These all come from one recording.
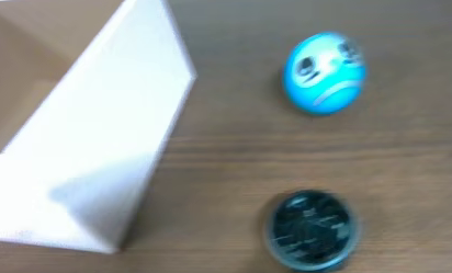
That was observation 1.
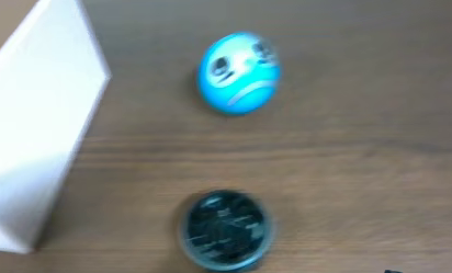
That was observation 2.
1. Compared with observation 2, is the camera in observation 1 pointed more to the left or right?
Left.
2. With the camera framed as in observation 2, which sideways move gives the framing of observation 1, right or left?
Left.
